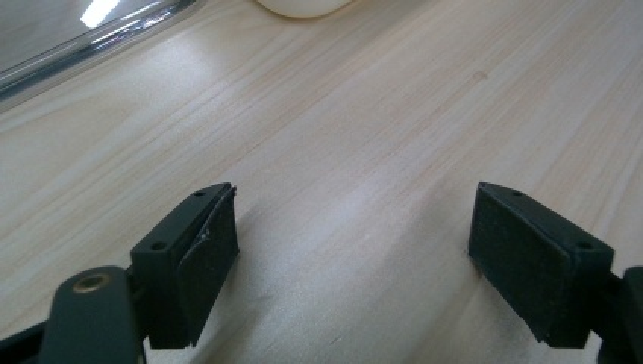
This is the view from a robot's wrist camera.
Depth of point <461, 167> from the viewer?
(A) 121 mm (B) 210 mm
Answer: A
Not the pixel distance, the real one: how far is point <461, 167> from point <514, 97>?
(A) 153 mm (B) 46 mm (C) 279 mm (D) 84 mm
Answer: B
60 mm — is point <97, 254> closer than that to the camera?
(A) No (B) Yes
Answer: A
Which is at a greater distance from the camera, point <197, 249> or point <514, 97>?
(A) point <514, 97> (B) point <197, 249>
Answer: A
